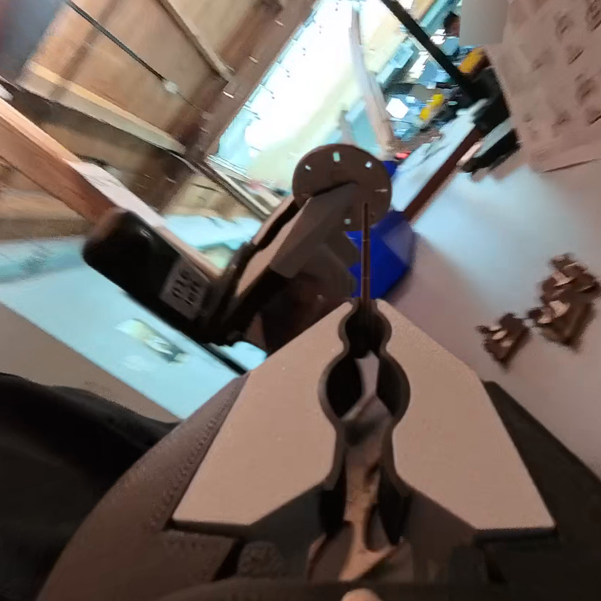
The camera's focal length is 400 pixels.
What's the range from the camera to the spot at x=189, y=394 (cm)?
478.6 centimeters

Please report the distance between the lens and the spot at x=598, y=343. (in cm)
17.2 centimeters

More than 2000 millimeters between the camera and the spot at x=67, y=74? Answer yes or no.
Yes

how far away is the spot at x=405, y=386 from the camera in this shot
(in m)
0.089 meters

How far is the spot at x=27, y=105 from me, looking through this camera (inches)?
153.2 inches

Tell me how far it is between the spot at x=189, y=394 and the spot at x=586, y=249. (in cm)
489.5 centimeters

